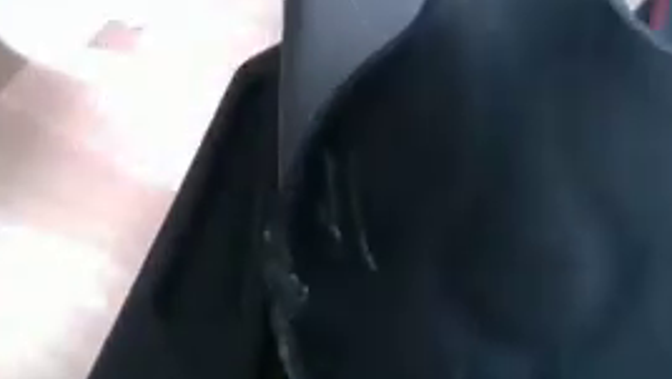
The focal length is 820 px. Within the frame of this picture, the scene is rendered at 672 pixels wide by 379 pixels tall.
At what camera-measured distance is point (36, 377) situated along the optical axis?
1.558ft

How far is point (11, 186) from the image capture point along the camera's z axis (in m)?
0.532

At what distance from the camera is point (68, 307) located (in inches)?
19.69

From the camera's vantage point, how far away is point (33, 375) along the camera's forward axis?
47.5cm

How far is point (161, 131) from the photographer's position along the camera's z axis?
1.905 ft

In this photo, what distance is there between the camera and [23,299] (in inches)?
19.57
